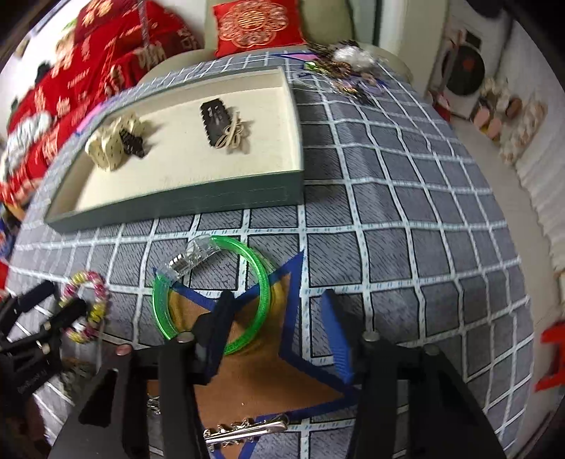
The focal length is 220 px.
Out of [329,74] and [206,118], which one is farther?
[329,74]

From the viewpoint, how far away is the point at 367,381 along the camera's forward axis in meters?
0.055

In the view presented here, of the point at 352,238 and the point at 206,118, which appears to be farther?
the point at 206,118

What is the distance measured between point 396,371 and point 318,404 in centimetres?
7.0

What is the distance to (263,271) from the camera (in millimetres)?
130

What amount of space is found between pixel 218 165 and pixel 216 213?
4.9 centimetres

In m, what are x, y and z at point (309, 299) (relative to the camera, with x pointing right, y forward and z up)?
(0.020, 0.127, -0.035)

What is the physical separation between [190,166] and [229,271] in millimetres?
110

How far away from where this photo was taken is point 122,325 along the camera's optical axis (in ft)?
0.407

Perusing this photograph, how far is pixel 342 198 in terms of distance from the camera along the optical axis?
158 mm

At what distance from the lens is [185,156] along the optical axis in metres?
0.189

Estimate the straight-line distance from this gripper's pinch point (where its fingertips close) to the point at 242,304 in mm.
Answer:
23

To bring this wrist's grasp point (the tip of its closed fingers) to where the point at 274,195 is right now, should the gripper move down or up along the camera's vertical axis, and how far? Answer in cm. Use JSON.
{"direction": "up", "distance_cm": 6.7}

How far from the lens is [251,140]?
192mm

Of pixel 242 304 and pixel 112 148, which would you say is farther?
pixel 112 148

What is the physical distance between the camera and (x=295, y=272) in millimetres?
135

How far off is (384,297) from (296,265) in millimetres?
61

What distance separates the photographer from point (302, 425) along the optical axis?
9.3cm

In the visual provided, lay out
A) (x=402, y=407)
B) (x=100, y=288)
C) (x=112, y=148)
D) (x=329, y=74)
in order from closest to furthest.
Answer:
(x=402, y=407) < (x=100, y=288) < (x=112, y=148) < (x=329, y=74)

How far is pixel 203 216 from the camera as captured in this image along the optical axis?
0.522 ft

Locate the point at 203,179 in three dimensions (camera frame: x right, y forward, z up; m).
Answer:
(-0.062, 0.173, 0.053)

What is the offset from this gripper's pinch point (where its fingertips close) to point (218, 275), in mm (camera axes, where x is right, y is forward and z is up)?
(-40, 9, 14)

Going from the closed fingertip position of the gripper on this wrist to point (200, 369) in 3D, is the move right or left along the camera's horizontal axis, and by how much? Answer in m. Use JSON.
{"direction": "left", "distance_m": 0.028}

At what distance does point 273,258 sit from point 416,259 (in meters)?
0.102

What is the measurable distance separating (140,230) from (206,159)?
8.7cm

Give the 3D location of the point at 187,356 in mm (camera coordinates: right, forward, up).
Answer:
(-33, 68, -43)

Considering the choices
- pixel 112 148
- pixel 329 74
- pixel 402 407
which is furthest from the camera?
pixel 329 74
